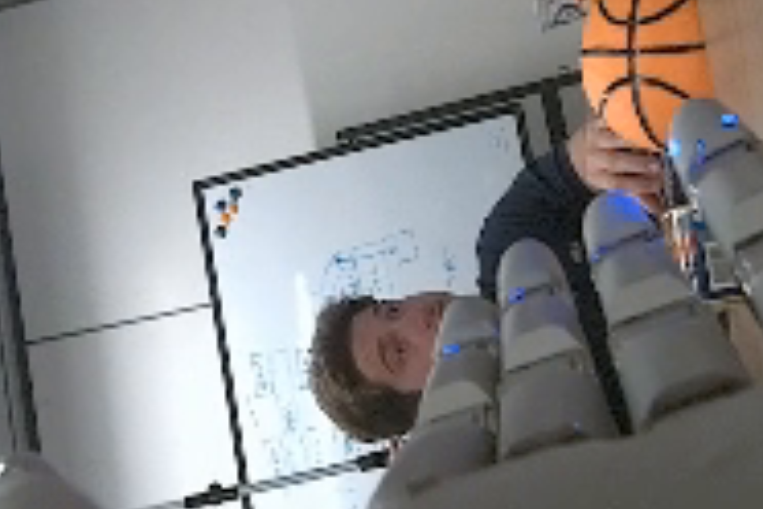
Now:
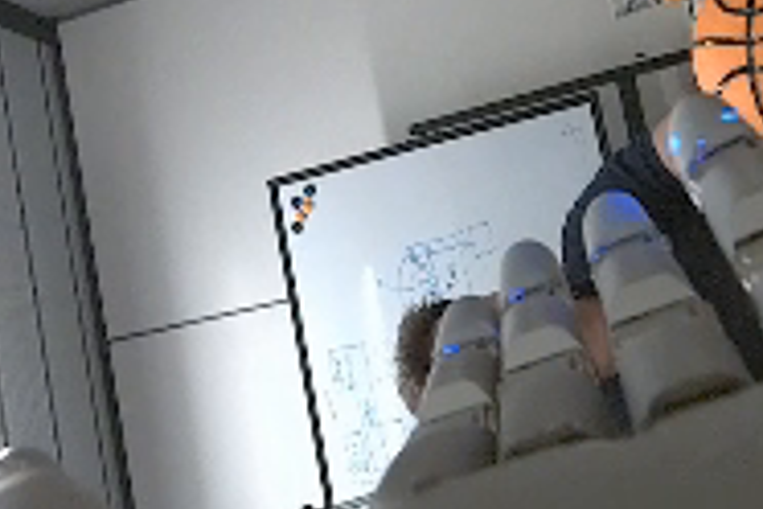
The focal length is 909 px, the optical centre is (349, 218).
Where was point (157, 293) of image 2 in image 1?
[78, 295]
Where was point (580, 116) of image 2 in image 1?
[504, 126]
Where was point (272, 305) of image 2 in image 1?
[195, 309]
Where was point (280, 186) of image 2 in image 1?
[205, 189]
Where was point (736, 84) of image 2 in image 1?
[619, 94]
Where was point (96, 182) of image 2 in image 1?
[17, 180]
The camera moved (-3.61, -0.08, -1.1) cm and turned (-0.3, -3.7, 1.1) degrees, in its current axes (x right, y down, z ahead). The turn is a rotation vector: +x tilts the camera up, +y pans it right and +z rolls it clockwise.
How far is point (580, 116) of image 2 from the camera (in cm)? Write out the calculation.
In image 1: (504, 126)
Lens distortion: small, but non-square pixels can throw off triangulation
Depth by eye ≈ 197.2 cm
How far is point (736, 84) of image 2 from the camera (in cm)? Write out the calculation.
In image 1: (619, 94)
Lens distortion: small, but non-square pixels can throw off triangulation
Depth by eye ≈ 54.8 cm
